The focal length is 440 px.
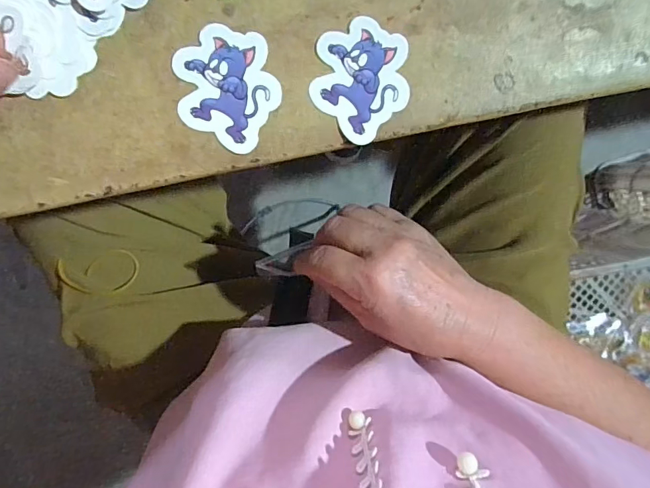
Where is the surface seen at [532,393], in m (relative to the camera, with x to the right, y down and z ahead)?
(0.131, 0.093, 0.290)

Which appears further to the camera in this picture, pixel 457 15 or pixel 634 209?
pixel 634 209

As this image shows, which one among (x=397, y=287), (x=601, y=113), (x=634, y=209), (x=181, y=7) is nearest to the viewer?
(x=181, y=7)

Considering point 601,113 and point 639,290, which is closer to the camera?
point 639,290

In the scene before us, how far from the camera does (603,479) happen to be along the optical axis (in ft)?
0.712

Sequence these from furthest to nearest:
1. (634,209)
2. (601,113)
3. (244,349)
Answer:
(601,113), (634,209), (244,349)

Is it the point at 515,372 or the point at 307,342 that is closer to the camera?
the point at 515,372

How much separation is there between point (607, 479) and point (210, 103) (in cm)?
26.5

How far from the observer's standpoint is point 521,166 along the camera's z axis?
1.238ft

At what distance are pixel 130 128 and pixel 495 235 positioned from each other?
0.311 metres

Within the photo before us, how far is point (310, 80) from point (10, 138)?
15.4 centimetres

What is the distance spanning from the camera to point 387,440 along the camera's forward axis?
243 millimetres

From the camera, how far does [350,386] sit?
0.284 meters

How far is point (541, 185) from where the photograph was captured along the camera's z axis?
0.379m

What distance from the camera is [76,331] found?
0.381 meters

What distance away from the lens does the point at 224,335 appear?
1.126 feet

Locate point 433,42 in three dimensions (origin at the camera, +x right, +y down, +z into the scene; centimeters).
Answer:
(5.9, -11.1, 23.0)

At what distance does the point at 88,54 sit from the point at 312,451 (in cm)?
23.6

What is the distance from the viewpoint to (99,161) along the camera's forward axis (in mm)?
222

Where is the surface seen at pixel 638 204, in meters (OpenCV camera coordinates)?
(0.653, -0.086, 0.919)

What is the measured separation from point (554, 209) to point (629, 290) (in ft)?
1.474

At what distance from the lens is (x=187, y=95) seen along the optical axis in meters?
0.222

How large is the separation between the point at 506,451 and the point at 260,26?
0.836ft
